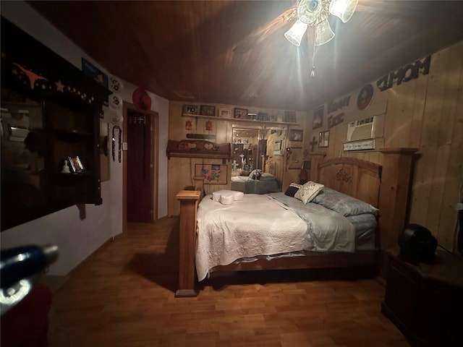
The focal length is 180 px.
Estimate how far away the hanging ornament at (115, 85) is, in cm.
237.3
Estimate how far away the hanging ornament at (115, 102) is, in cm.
240.0
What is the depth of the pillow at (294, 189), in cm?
288.3
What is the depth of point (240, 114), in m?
3.586
